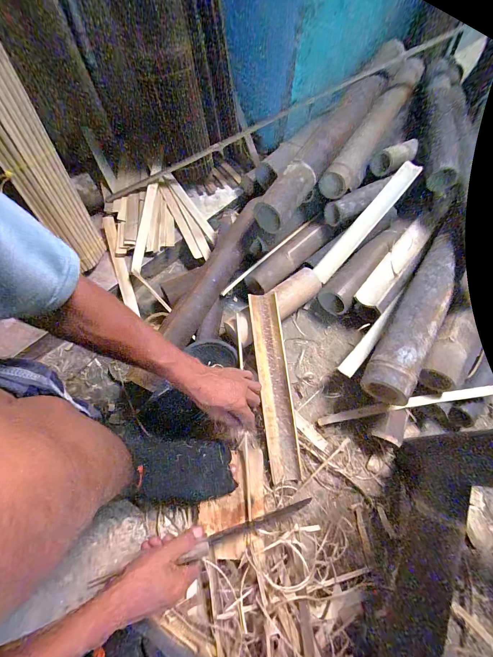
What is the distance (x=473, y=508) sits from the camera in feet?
1.669

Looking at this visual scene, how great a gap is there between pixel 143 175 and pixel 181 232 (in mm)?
169

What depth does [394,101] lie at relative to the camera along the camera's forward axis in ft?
2.307

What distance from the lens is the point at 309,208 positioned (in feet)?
2.208

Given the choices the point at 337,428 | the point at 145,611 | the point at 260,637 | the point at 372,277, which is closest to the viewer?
the point at 145,611

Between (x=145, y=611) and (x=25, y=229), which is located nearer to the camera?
(x=25, y=229)

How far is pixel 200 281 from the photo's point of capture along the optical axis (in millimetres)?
595

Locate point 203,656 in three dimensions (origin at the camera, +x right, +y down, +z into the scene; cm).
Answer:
(-6.4, 48.7, 41.1)

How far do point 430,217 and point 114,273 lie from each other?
76.3cm

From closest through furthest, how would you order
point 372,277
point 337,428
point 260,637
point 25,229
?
point 25,229, point 260,637, point 337,428, point 372,277

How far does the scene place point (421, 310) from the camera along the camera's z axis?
1.761ft

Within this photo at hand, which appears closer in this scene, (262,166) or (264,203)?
(264,203)

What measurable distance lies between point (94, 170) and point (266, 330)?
57.7 centimetres

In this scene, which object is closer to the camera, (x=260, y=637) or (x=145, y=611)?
(x=145, y=611)

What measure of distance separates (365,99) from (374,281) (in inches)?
17.84

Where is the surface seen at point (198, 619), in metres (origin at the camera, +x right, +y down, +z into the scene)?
(-0.076, 0.459, 0.438)

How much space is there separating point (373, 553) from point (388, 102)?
99.5cm

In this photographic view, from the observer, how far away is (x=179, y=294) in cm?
59.5

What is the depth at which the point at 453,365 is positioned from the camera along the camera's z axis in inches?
19.82

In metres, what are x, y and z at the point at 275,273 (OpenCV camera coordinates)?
(0.066, -0.126, 0.637)

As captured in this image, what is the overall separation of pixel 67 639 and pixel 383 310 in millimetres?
688

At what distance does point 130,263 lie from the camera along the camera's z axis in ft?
2.125

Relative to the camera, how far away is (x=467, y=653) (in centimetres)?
42.7
